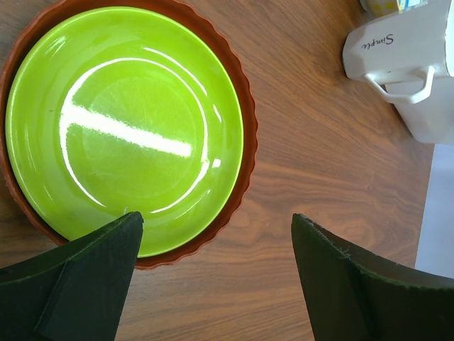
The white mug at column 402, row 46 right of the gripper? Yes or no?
Yes.
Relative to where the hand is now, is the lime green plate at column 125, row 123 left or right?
Left.
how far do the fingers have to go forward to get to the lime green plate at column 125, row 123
Around 5.7cm.
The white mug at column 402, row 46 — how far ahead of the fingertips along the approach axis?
Around 21.6cm.
